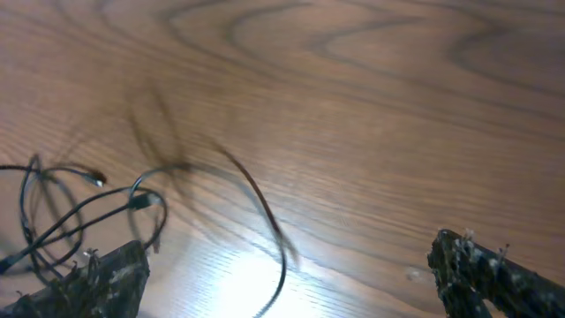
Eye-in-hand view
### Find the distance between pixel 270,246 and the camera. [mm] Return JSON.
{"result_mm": 316}

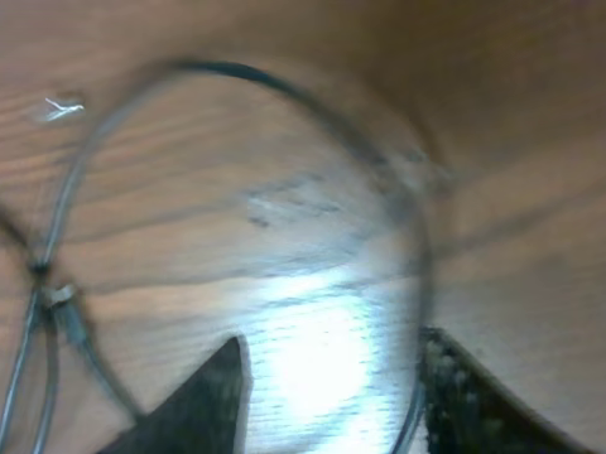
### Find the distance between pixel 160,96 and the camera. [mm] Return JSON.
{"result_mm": 164}

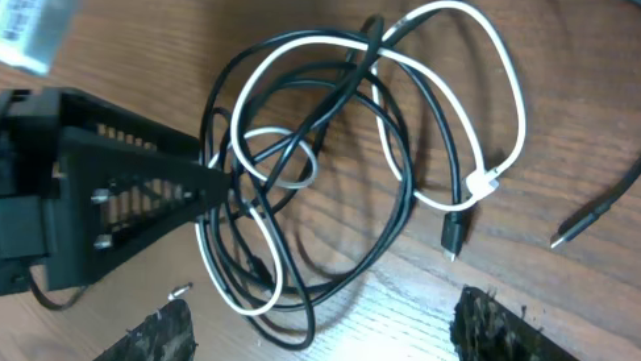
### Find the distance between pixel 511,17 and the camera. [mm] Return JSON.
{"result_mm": 230}

